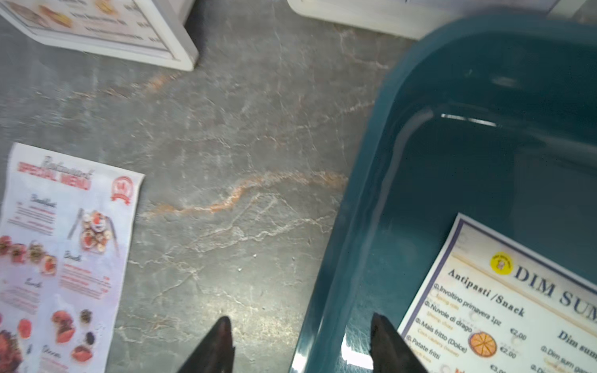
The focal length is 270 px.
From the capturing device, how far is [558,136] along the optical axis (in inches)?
6.65

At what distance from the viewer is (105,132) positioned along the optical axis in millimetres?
229

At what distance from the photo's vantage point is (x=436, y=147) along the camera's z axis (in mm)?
182

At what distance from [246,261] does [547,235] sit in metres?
0.203

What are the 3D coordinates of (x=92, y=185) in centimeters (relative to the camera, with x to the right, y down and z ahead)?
(-17.6, -0.1, 22.8)

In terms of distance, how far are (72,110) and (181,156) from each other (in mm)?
115

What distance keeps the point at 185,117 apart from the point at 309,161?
107mm

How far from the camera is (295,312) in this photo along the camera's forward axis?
0.196 metres

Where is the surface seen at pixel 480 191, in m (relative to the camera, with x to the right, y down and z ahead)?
(0.122, 0.003, 0.177)

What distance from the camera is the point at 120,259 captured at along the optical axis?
222 millimetres

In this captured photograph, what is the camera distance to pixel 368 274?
0.188 m

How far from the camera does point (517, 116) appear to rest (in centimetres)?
17.0

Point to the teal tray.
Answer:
[494,95]

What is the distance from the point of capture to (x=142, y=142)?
22.2 centimetres

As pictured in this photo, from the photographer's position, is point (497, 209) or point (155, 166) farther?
point (155, 166)

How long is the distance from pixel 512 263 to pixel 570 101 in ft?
0.313

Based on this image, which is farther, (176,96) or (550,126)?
(176,96)
